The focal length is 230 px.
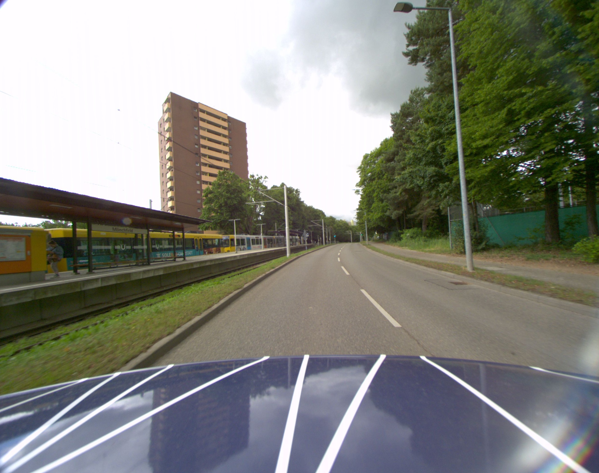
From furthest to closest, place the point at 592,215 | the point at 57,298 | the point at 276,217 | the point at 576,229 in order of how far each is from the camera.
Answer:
the point at 276,217 > the point at 576,229 > the point at 592,215 > the point at 57,298

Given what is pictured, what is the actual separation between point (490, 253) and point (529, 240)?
7.20 ft

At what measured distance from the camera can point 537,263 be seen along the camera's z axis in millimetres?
8461

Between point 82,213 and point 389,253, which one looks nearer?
point 82,213

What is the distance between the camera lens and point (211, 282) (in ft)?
43.3

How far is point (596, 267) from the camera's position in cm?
673

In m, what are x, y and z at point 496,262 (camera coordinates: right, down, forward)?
(8.97, 1.19, 9.96)

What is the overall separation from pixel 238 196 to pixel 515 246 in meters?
41.0

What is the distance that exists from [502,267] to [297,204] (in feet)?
235

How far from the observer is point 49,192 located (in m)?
7.98

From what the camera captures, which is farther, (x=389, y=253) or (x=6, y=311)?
(x=389, y=253)

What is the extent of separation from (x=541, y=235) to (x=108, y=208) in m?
22.1

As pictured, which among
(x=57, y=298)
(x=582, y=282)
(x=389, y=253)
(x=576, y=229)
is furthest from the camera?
(x=389, y=253)

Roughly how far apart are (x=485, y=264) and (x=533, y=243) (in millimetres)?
5397

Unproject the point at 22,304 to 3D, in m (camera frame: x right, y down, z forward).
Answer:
(-7.48, 1.84, 6.33)

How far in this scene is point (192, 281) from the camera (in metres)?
13.8

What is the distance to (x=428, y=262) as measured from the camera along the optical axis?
1211cm

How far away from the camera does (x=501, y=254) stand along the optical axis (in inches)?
430

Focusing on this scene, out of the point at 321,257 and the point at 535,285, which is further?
the point at 321,257

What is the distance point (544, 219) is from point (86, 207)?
22.3 meters

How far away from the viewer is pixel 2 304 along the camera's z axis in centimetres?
597

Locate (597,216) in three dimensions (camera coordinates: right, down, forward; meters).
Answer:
(14.40, -0.95, 10.46)

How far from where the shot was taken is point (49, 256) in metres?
9.73
